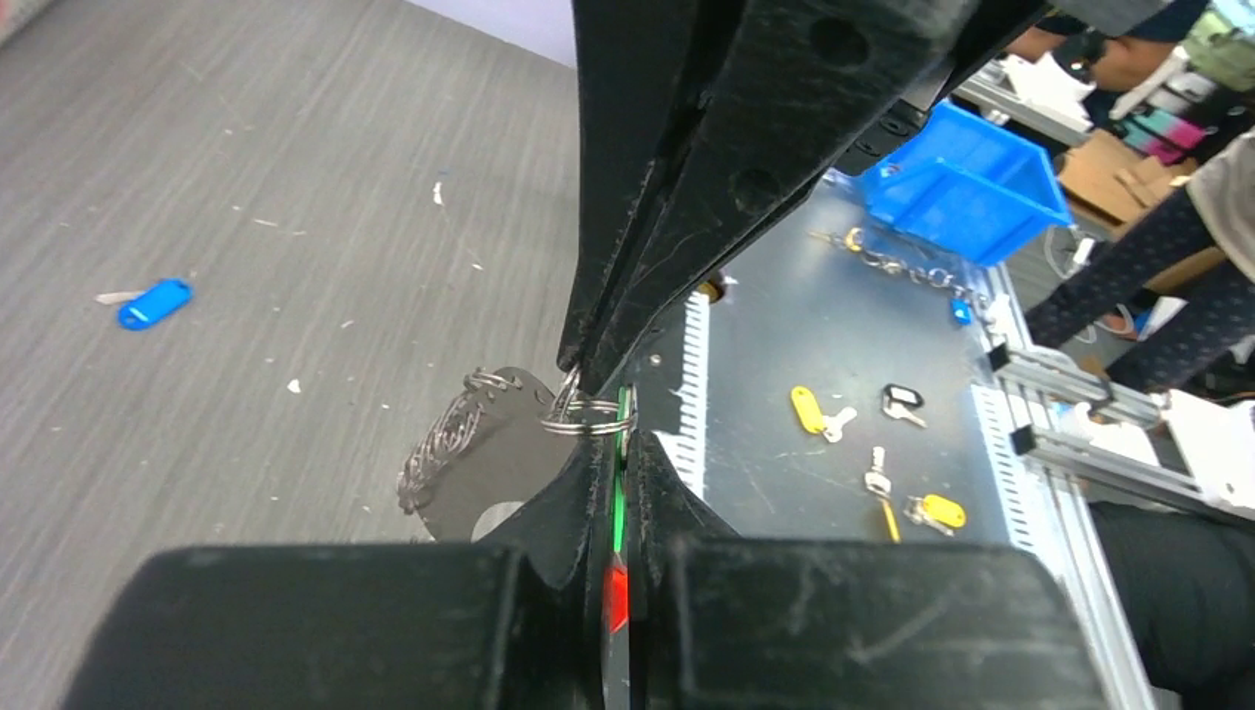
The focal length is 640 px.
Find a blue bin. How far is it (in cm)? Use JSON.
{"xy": [961, 191], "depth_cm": 78.3}
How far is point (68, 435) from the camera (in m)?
0.385
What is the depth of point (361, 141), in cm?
59.6
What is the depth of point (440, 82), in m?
0.683
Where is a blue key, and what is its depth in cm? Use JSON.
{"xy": [167, 296], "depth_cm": 44.6}
